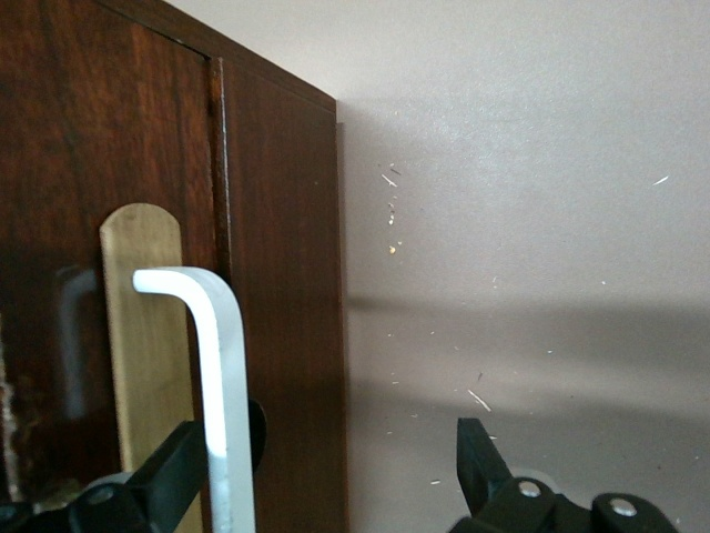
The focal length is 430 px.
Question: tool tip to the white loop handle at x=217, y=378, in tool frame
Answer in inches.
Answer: left by 1.3; up by 1.3; back by 1.3

